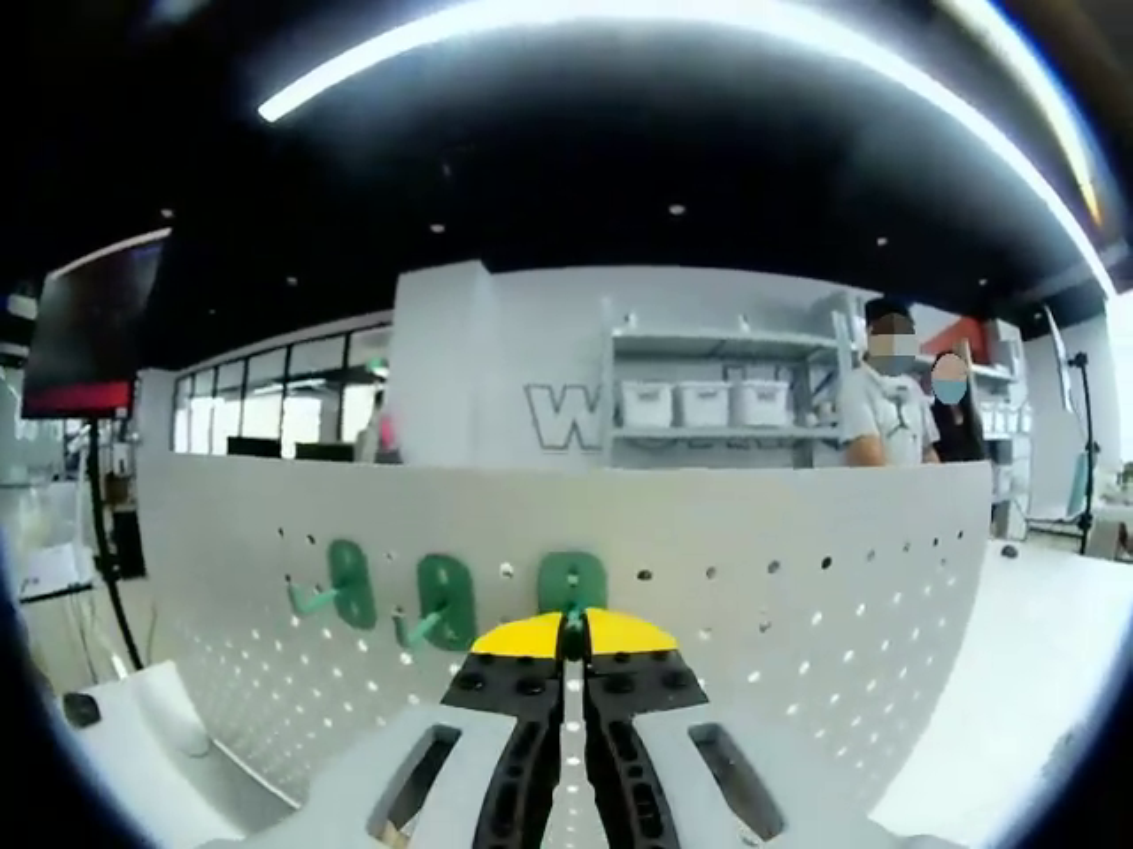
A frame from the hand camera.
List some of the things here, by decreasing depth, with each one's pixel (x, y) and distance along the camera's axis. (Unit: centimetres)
- black monitor: [330, 451], 294.5 cm
- metal shelf: [774, 345], 210.1 cm
- white storage bin: [645, 404], 199.4 cm
- white storage bin: [701, 404], 197.4 cm
- metal shelf: [723, 434], 195.8 cm
- white storage bin: [760, 402], 187.4 cm

